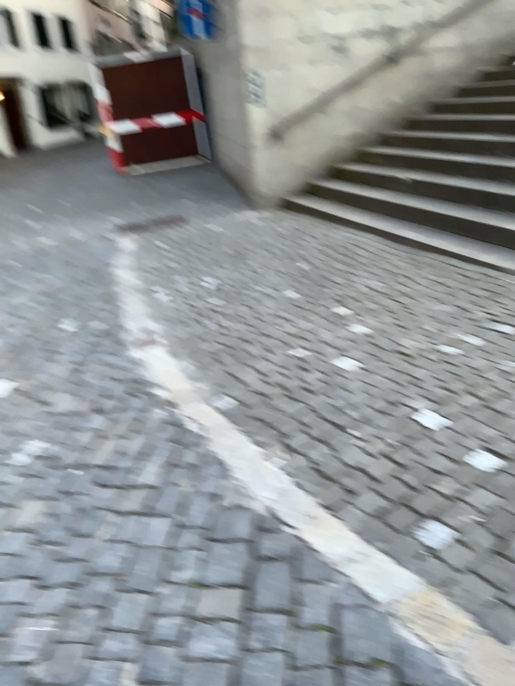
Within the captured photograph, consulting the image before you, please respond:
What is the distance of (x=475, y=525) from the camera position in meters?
1.87

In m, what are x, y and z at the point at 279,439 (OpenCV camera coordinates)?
(0.10, 0.44, 2.45)

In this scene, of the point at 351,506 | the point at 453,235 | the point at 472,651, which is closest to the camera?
the point at 472,651

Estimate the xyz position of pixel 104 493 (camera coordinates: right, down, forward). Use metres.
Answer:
(-0.60, 0.62, 2.26)

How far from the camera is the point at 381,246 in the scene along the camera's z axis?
15.8 ft

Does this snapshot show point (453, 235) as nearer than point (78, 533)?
No

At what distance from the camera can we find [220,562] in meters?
1.85

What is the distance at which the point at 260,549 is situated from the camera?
1.88 m

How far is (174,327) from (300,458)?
1795 mm

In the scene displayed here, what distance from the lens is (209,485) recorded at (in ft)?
7.32

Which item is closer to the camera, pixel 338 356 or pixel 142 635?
pixel 142 635

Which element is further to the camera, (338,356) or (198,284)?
(198,284)

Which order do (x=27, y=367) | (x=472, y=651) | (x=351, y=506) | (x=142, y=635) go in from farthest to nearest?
(x=27, y=367), (x=351, y=506), (x=142, y=635), (x=472, y=651)

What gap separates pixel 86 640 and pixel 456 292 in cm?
307

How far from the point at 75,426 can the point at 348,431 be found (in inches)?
53.2

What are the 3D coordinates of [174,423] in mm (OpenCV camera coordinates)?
(-387, 416, 2715)

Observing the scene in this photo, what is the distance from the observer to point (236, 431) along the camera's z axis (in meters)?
2.56

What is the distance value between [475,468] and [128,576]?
1278 millimetres

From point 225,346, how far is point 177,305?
0.85 meters

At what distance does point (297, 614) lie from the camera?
5.35 feet

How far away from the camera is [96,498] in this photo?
7.34 ft

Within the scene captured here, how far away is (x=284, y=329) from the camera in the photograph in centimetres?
354

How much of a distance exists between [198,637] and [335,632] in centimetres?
37
